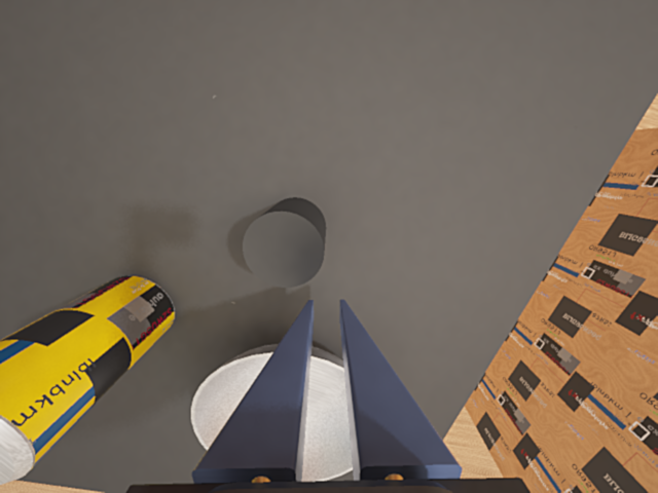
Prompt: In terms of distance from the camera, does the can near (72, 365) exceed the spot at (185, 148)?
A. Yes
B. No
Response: B. No

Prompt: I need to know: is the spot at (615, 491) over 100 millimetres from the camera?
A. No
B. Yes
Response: B. Yes

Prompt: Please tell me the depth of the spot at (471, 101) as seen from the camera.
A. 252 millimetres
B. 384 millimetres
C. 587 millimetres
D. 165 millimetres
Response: D. 165 millimetres

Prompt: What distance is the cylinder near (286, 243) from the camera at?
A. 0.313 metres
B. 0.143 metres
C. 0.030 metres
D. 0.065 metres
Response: B. 0.143 metres

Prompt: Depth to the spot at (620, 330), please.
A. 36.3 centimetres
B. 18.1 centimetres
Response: A. 36.3 centimetres

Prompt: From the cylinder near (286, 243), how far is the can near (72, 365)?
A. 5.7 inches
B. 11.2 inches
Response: A. 5.7 inches

